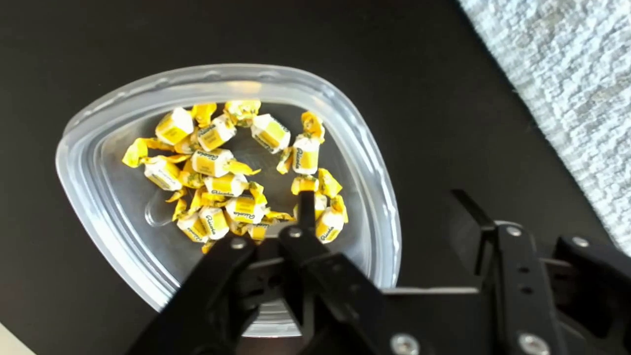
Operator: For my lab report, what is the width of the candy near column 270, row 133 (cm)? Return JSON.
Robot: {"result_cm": 1.6}
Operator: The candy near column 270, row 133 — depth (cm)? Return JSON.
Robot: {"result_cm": 20.8}
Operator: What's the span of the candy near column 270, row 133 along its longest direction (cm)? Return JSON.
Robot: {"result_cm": 2.5}
